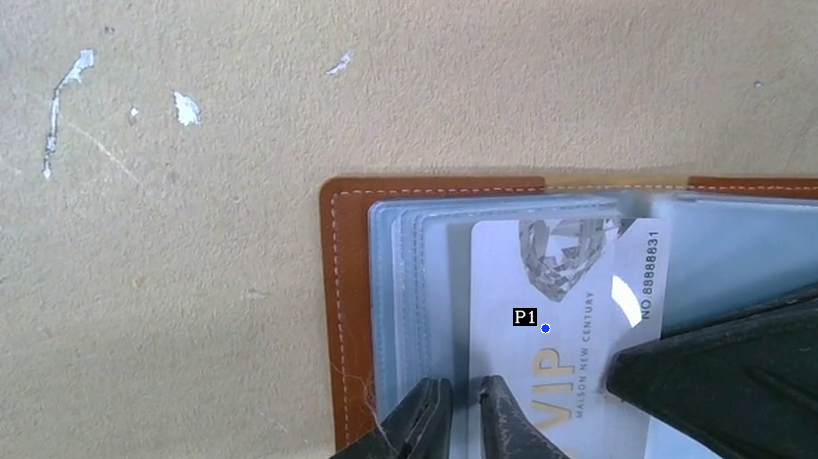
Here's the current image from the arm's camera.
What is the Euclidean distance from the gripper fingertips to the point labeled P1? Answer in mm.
27
